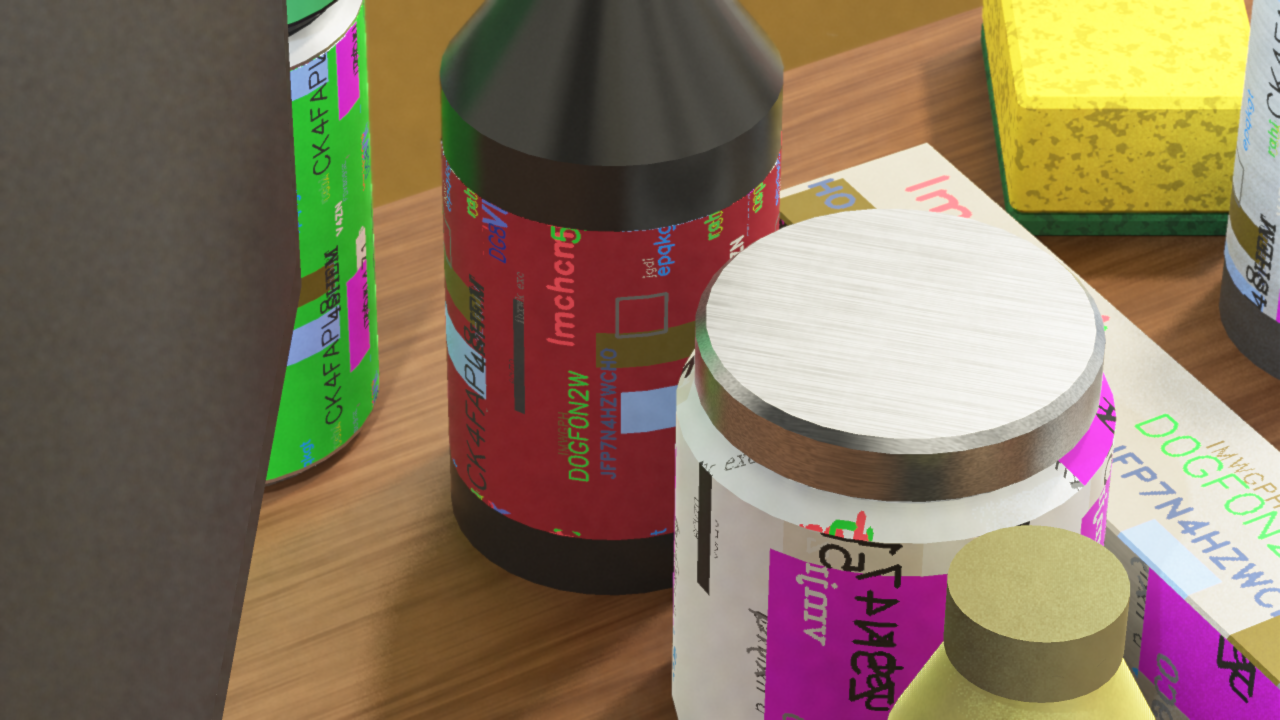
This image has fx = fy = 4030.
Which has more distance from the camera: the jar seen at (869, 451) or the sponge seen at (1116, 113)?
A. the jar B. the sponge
B
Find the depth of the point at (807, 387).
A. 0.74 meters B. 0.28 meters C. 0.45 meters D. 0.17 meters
A
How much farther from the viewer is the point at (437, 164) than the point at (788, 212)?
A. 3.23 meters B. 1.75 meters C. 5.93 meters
B
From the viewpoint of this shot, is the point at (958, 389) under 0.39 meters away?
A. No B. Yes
A
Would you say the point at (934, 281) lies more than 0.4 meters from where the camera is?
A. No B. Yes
B
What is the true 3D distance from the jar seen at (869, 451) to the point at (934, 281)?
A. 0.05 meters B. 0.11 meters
A
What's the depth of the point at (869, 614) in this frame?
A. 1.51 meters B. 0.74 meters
B
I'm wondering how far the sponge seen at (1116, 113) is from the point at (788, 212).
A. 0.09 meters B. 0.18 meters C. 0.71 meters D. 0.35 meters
A
